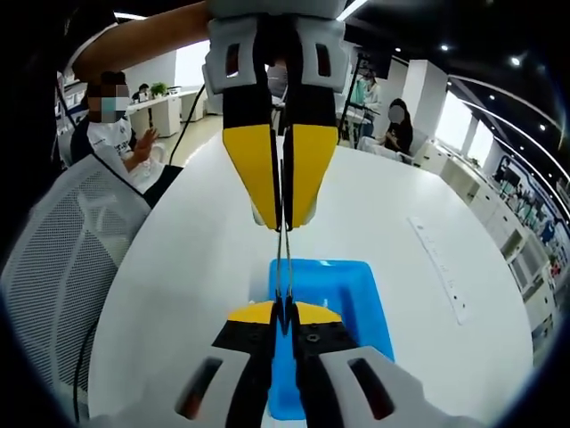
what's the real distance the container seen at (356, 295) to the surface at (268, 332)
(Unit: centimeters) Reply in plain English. Between the container seen at (356, 295) and the surface at (268, 332), the distance is 17.9 centimetres.
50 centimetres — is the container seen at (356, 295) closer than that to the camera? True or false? true
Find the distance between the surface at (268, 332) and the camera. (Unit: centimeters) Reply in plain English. The estimated depth of the surface at (268, 332) from the camera is 7.4 centimetres.
